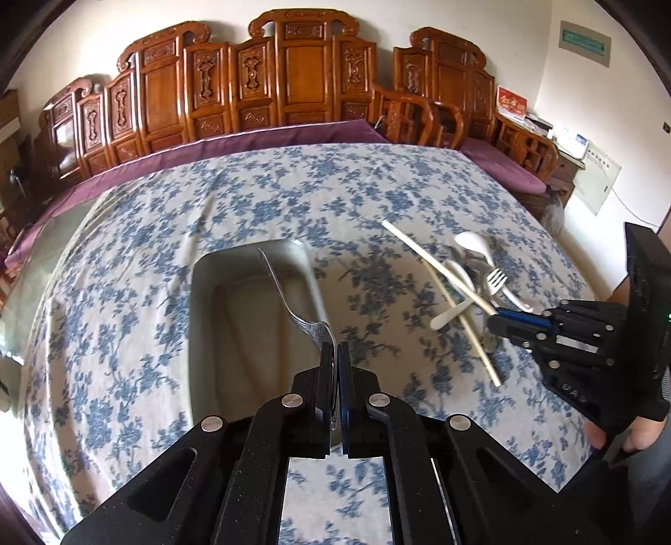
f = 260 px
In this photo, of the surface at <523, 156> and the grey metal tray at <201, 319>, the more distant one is the surface at <523, 156>.
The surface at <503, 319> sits 16.8cm from the camera.
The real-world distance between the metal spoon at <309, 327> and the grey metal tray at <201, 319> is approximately 10.9cm.
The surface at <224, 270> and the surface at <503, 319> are 27.8cm apart.
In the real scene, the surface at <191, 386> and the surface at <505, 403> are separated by 30.5cm, point to point.
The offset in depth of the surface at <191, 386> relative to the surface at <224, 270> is -10.2cm.
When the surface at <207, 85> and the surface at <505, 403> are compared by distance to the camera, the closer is the surface at <505, 403>.
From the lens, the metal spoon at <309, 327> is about 24.9cm away.
